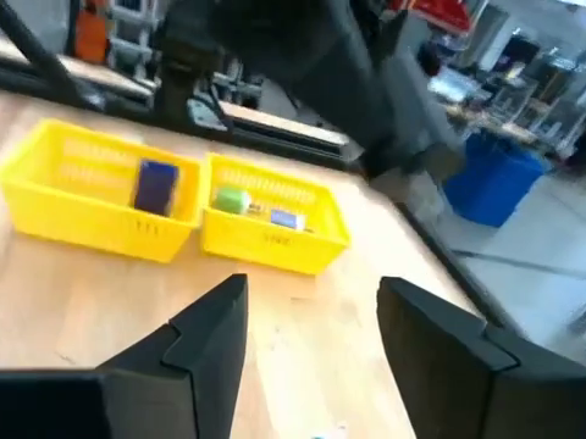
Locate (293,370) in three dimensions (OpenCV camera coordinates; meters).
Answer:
(0.000, 0.118, 0.309)

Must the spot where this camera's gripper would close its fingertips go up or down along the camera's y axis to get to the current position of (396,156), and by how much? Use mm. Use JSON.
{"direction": "up", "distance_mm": 38}

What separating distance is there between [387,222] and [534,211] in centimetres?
401.1

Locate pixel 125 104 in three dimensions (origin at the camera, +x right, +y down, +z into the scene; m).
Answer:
(-0.229, -0.157, 0.524)

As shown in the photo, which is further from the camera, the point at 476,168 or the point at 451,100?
the point at 476,168

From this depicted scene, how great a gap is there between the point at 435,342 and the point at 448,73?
3026 mm

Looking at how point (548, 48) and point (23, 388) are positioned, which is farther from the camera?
point (548, 48)

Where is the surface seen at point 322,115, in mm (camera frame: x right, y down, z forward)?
(10, -35, 134)

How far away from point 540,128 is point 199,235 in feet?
18.341

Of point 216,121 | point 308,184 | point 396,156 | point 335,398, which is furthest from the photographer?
point 216,121

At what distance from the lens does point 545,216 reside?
13.016 feet

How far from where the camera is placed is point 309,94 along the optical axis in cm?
13.4

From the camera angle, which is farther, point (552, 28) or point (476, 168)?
point (552, 28)

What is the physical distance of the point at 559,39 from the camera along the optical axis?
4535 millimetres

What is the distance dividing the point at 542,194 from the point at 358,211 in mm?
4864

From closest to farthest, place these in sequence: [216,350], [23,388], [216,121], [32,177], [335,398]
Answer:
[23,388] → [216,350] → [335,398] → [32,177] → [216,121]

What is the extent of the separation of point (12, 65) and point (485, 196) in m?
3.088

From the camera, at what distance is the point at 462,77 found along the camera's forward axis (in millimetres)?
2708

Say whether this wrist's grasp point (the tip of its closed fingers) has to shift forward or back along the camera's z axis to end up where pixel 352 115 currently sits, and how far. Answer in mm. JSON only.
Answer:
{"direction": "forward", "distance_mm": 20}

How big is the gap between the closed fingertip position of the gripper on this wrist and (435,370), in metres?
0.041

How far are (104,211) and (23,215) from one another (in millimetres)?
63

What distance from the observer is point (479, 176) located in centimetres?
300.6

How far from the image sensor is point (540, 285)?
104.39 inches

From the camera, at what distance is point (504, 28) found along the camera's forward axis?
465.6 centimetres

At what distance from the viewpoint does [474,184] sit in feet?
9.949

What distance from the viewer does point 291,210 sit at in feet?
1.542

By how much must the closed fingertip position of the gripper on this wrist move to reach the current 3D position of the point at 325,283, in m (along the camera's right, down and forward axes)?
(0.028, 0.048, 0.305)
